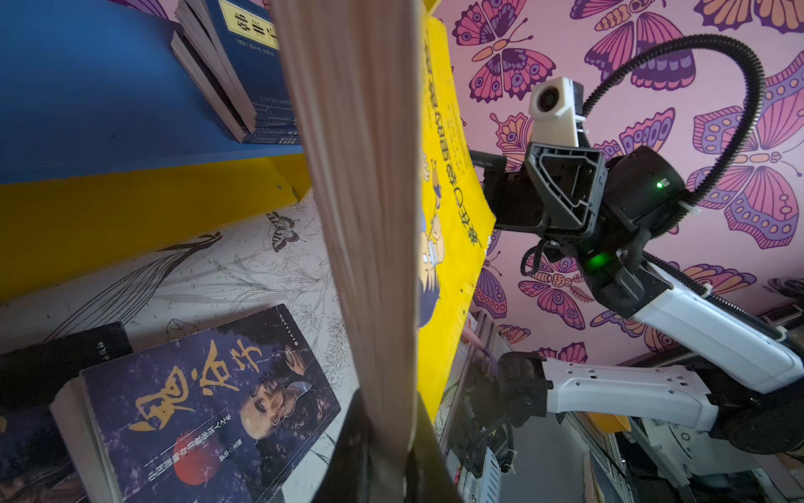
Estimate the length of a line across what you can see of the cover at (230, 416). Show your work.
Physical size ≈ 20.8 cm
Opposite edges: (109, 457), (329, 384)
Size in pixels = √((329 − 109)² + (457 − 384)²) = 232 px
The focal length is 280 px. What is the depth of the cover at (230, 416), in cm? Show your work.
Depth = focal length × physical size / size in pixels = 280 × 20.8 / 232 = 25.1 cm
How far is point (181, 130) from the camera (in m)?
0.264
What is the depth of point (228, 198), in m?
0.425
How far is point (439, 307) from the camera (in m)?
0.133
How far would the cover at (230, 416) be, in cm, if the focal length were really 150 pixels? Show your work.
Depth = focal length × physical size / size in pixels = 150 × 20.8 / 232 = 13.4 cm
